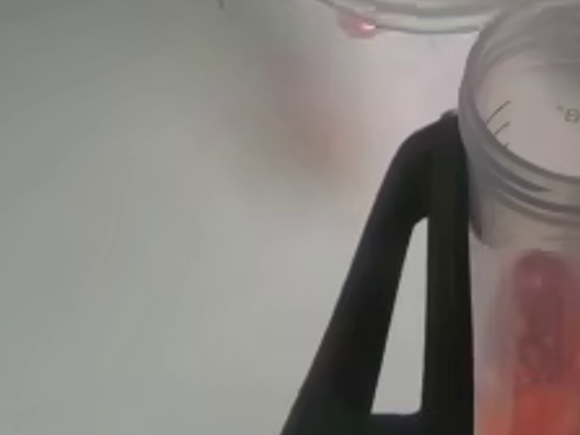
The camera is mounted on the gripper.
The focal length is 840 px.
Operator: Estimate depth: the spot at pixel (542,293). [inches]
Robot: 4.7 in.
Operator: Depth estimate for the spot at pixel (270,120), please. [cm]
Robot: 25.7 cm.
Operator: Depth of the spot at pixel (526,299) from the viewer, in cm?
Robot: 12.1 cm.
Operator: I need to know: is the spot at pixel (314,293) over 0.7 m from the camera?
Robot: No.
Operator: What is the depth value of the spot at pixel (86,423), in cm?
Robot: 28.6 cm.
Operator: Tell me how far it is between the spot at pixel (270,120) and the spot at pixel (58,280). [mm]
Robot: 77 mm.
